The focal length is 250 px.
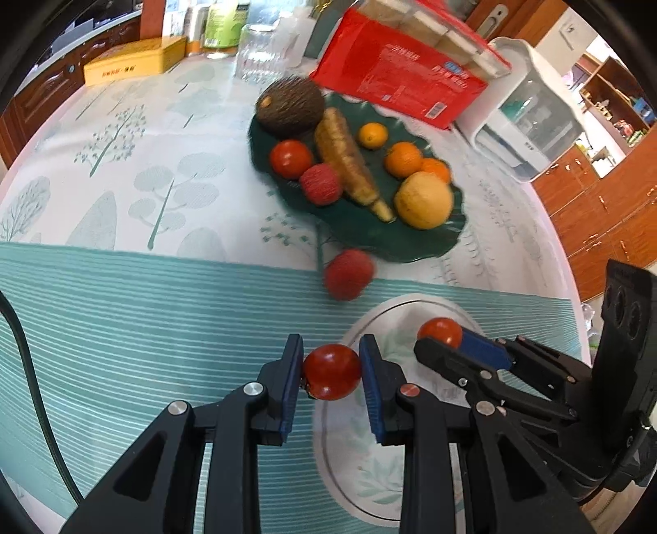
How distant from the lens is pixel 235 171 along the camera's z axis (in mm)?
196

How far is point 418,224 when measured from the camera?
0.214 metres

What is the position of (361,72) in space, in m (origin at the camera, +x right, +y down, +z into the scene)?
(0.051, -0.307, 0.281)

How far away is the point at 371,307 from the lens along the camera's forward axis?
7.38 inches

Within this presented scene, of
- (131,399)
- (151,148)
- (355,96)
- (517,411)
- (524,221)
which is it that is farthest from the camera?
(524,221)

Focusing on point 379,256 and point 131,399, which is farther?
point 379,256

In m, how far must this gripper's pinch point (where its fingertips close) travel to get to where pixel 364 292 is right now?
0.070

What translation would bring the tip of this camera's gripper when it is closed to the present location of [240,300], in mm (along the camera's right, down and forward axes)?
(-55, -21, 26)

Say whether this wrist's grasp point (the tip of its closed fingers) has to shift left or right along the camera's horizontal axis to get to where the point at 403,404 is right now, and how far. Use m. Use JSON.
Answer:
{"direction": "right", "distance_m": 0.025}

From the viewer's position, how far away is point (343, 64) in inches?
10.62

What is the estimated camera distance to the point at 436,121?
1.246 ft

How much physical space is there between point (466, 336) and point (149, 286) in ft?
0.705

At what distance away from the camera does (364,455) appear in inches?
5.50

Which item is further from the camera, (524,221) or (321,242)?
(524,221)

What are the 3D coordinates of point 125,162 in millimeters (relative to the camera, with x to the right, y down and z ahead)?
(-189, -109, 161)

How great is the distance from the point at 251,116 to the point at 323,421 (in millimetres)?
302

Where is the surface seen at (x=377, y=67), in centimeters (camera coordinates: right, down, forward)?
(7.5, -31.1, 27.0)

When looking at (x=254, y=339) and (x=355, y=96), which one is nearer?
(x=254, y=339)

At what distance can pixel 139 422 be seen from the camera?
4.00 inches

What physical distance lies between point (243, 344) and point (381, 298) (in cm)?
10.8

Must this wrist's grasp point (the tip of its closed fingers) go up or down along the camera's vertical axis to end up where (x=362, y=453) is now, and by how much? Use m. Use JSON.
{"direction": "down", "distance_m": 0.084}

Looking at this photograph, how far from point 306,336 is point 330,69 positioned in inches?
14.73

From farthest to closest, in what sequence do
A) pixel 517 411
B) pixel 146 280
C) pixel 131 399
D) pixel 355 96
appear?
pixel 355 96 > pixel 146 280 > pixel 131 399 > pixel 517 411

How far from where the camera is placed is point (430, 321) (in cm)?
14.9

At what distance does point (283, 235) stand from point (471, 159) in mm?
422

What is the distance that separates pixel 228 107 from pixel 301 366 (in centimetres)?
28.9

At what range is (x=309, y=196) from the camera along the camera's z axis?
0.182 m
